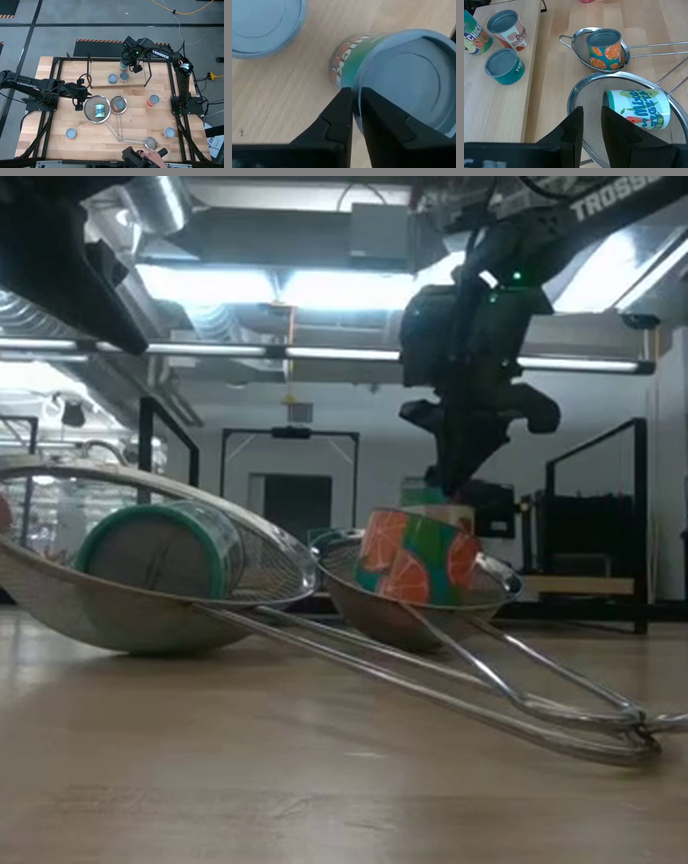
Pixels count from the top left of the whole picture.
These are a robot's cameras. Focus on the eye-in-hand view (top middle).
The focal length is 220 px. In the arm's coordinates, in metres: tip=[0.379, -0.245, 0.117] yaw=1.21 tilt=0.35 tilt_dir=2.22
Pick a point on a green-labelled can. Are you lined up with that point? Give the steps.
Green-labelled can: pixel (409, 80)
Going straight down, the gripper lands at: (331, 82)
Error right in the image ≈ 0.032 m
Error up in the image ≈ 0.008 m
Image right, in the arm's axes = (cos(yaw), sin(yaw)) = (cos(1.21), sin(1.21)) = (0.353, 0.936)
Image up, in the arm's axes = (-sin(yaw), cos(yaw)) = (-0.936, 0.353)
Move = error right × image right + error up × image up = 0.032 × (0.353, 0.936) + 0.008 × (-0.936, 0.353) = (0.004, 0.033) m
Goal = tip + move = (0.379, -0.245) + (0.004, 0.033) = (0.383, -0.212) m
Length of the move = √(0.004² + 0.033²) = 0.033 m
Lined up (within 0.02 m)? 0.033 ≥ 0.02, so no
